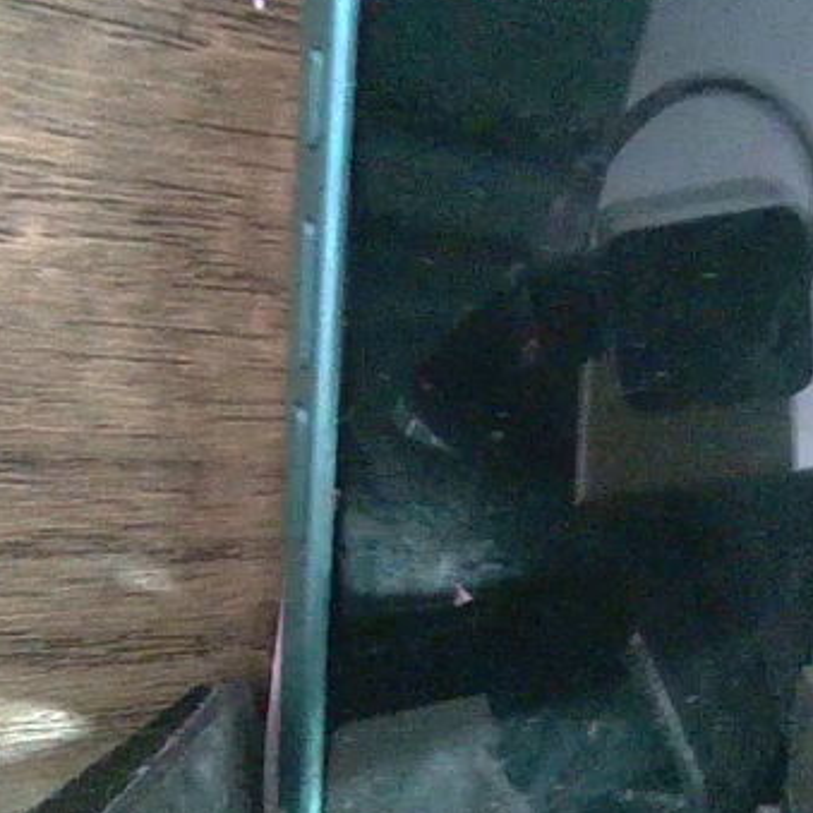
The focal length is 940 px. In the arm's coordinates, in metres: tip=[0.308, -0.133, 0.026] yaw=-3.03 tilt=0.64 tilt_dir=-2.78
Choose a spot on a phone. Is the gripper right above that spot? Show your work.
Phone: at (603, 176)
Going straight down, the gripper lands at: (508, 721)
Error right in the image ≈ 0.011 m
Error up in the image ≈ 0.054 m
Image right, in the arm's axes = (cos(yaw), sin(yaw)) = (cos(-3.03), sin(-3.03)) = (-0.994, -0.111)
Image up, in the arm's axes = (-sin(yaw), cos(yaw)) = (0.111, -0.994)
Move = error right × image right + error up × image up = 0.011 × (-0.994, -0.111) + 0.054 × (0.111, -0.994) = (-0.005, -0.055) m
New position = tip + move = (0.308, -0.133) + (-0.005, -0.055) = (0.303, -0.188) m
Length of the move = √((-0.005)² + (-0.055)²) = 0.055 m
Lined up (within 0.02 m)? 0.055 ≥ 0.02, so no
